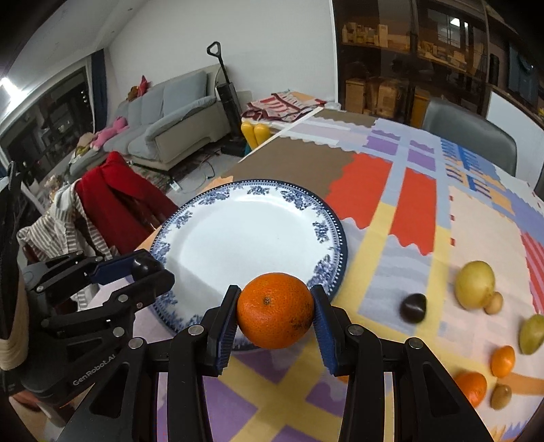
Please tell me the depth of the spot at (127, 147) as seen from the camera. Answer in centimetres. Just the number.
176.5
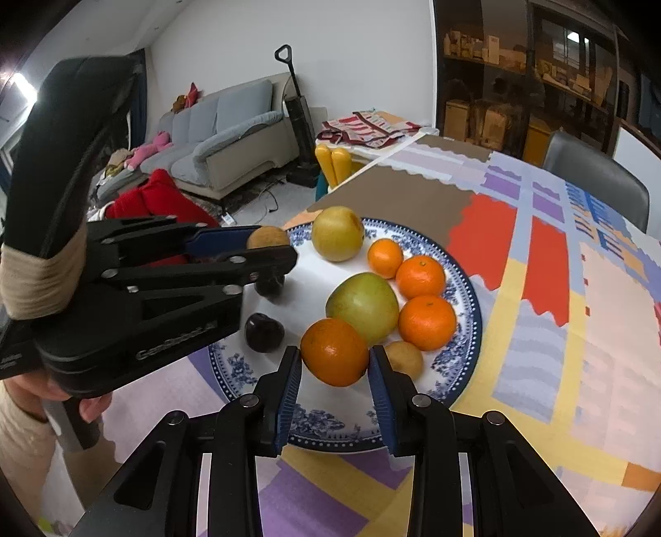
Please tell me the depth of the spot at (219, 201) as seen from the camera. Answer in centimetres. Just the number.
170.2
